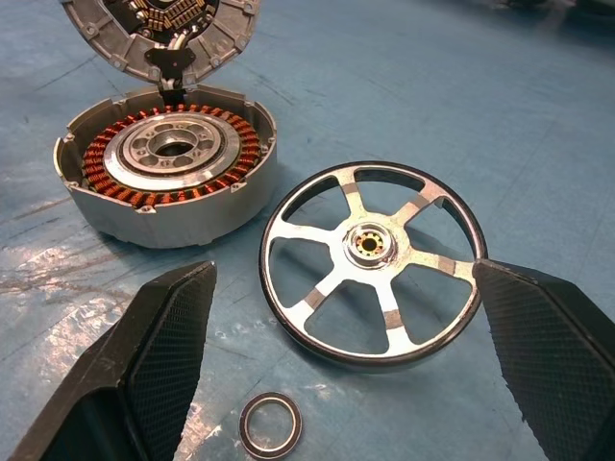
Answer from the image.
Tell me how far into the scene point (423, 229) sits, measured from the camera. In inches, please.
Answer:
about 8 in
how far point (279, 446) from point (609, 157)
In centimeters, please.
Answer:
about 28 cm
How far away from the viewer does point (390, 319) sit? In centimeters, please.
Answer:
about 13 cm
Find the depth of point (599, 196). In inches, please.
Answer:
about 9 in
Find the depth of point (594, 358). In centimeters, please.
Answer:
about 6 cm
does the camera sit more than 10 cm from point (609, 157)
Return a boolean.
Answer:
true
